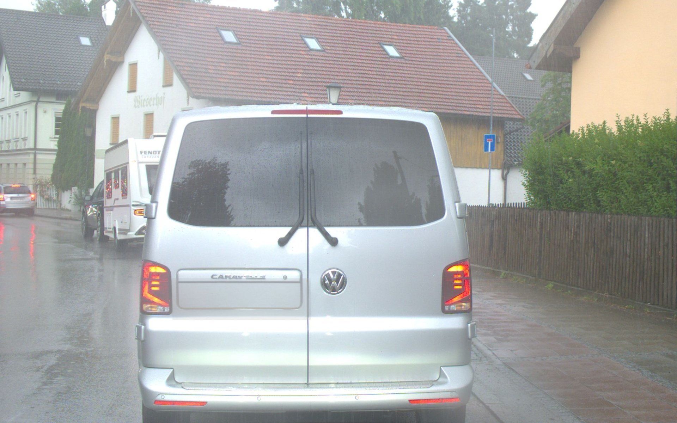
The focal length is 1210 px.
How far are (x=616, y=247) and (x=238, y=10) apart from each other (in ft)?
130

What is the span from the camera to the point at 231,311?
20.4ft

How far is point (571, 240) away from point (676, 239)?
343cm

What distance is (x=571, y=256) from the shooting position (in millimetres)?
16473

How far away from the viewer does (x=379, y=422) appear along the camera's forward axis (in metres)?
6.10

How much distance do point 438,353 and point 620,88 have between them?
16823 millimetres

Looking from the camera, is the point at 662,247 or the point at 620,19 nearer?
the point at 662,247

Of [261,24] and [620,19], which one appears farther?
[261,24]

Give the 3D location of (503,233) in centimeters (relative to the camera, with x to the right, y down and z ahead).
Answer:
(271, 43, 1959)

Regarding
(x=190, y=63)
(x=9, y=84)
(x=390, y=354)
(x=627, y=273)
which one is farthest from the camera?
(x=9, y=84)

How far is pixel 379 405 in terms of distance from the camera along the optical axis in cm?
618

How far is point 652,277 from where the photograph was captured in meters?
13.9

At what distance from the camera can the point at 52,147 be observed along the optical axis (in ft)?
230

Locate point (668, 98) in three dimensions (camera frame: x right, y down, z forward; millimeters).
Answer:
(5768, -1876, 20961)

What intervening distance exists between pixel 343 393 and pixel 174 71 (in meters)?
45.1

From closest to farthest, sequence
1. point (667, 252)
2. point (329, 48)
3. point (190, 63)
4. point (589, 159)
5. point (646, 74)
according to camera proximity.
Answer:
point (667, 252) < point (589, 159) < point (646, 74) < point (190, 63) < point (329, 48)

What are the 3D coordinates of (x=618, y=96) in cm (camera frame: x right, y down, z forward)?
(518, -203, 2216)

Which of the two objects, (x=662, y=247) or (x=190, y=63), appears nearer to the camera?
(x=662, y=247)

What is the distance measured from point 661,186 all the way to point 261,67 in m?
35.9

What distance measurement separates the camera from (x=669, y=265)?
13503 millimetres

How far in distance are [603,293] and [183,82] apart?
3595 centimetres

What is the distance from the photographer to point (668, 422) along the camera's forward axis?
768 centimetres

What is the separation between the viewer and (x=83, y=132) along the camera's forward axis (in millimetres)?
62016
